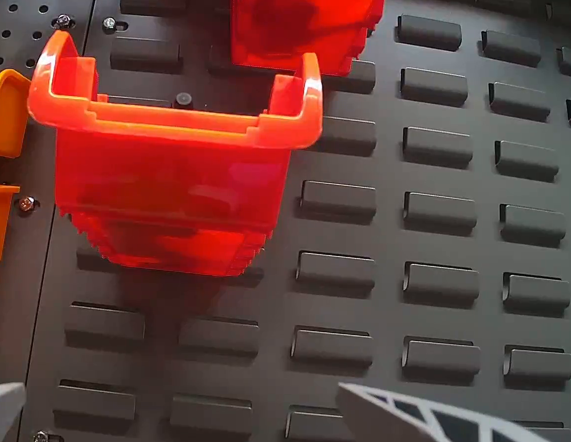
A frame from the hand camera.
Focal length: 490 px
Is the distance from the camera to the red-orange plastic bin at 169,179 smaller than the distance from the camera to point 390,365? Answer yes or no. yes
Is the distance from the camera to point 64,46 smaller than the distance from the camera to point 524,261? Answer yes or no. yes
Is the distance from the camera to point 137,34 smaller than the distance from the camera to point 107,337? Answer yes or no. no
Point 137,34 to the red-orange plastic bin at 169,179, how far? 23.4cm
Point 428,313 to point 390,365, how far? 4.4cm
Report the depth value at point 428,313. 33.5cm
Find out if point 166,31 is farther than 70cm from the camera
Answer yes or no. no
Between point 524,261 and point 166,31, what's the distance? 31.0cm
